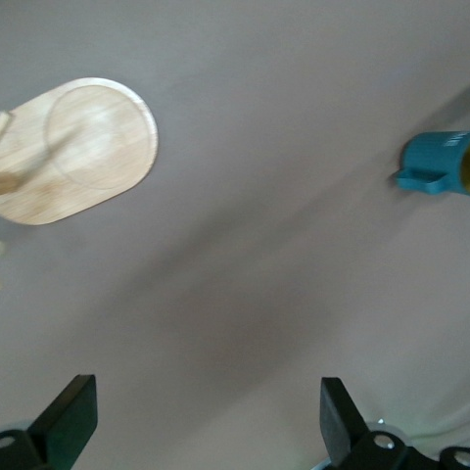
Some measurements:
In the wrist image, what vertical offset does the cup @ x=451, y=164 have from the end effector's pointing axis?
12.6 cm up
Right or left: which way to slide the gripper toward the cup @ x=451, y=164?
right
How much further along its pointing direction must the tool tip go to reach the level of the cup @ x=451, y=164?
approximately 29.0 cm
